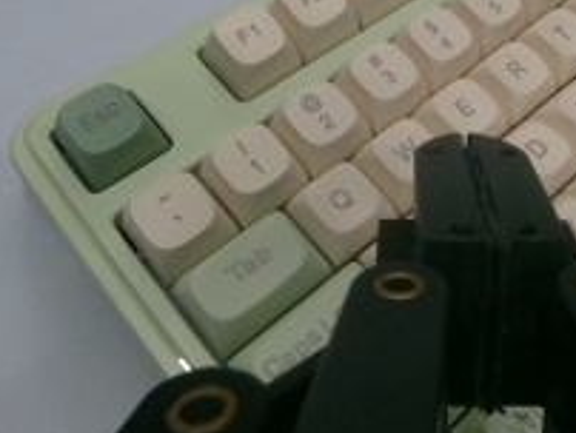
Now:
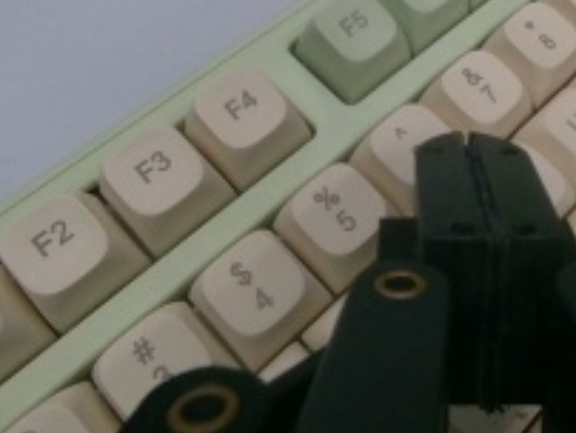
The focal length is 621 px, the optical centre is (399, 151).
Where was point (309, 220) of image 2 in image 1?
[472, 4]
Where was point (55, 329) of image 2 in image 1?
[305, 59]
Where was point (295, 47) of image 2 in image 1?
out of view
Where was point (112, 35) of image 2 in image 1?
out of view
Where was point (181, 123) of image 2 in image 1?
out of view
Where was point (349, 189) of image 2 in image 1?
out of view
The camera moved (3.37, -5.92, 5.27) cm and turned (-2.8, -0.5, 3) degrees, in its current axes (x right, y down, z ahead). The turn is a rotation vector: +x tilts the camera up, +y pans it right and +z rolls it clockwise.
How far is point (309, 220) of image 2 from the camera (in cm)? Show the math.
Match in image 1: (472, 4)
Lens distortion: small
Without the rotation = (472, 4) rotated by (2.8, 0.5, -3) degrees = (470, -32)
Parallax in y = -32 − 220 = -252 px
Pixels from centre = -32 − 151 = -183 px
Depth = (focal length × move down − pixels from centre × move ahead) ÷ parallax = (621 × (-5.92) − (-183) × 5.27) ÷ (-252) = (-3676.32 − (-964.41)) ÷ (-252) = -2711.91 ÷ (-252) = 10.8 cm
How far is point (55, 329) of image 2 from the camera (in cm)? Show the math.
Match in image 1: (305, 59)
Lens distortion: small
Without the rotation = (305, 59) rotated by (2.8, 0.5, -3) degrees = (304, 33)
Parallax in y = 33 − 329 = -296 px
Pixels from centre = 33 − 151 = -118 px
Depth = (focal length × move down − pixels from centre × move ahead) ÷ parallax = (621 × (-5.92) − (-118) × 5.27) ÷ (-296) = (-3676.32 − (-621.86)) ÷ (-296) = -3054.46 ÷ (-296) = 10.3 cm
